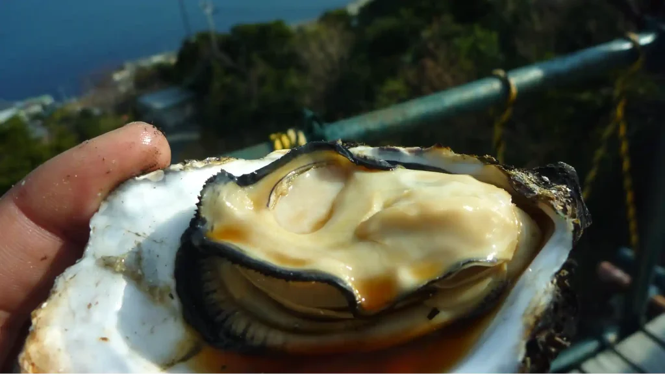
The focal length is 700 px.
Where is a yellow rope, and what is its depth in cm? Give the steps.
Location: (621, 146)
Edges: (630, 32), (634, 250)
Size in pixels = √((634 − 630)² + (250 − 32)²) = 218 px
Real size ≈ 36.1 cm
Distance from the camera = focal length × real size ÷ size in pixels = 700 × 36.1 ÷ 218 = 115.9 cm
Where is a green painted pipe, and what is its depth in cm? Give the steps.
Location: (481, 92)
Edges: (232, 155), (664, 41)
Size in pixels = √((664 − 232)² + (155 − 41)²) = 447 px
Real size ≈ 63.0 cm
Distance from the camera = focal length × real size ÷ size in pixels = 700 × 63.0 ÷ 447 = 98.7 cm
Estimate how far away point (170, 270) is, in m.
0.715
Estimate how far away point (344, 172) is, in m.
0.728
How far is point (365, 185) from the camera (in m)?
0.710
